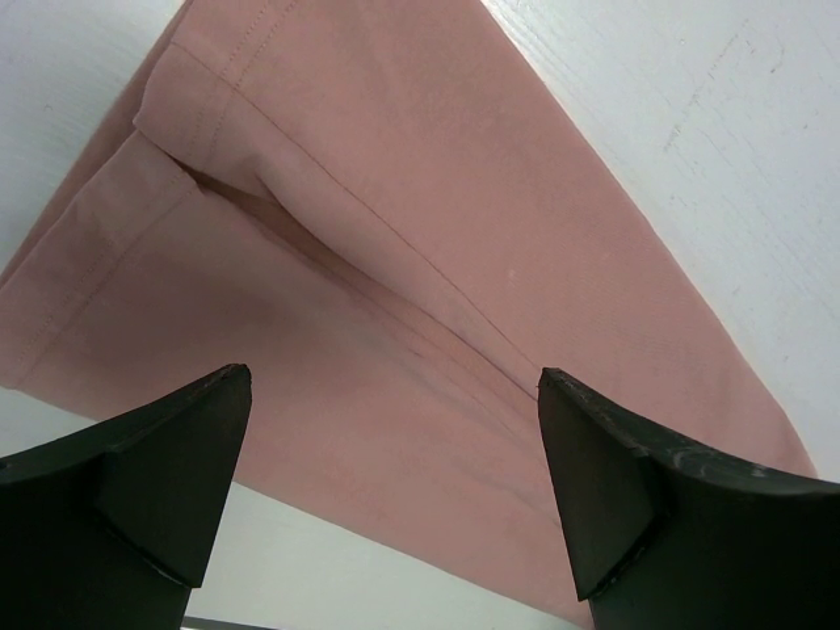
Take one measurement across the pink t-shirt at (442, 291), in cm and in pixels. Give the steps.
Actual size ≈ 26.7 cm
Edges: (344, 527), (533, 74)
Apparent size = √((533 - 344)² + (527 - 74)²) = 491 px
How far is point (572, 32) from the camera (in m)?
0.214
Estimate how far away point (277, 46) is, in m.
0.188
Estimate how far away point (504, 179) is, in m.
0.237
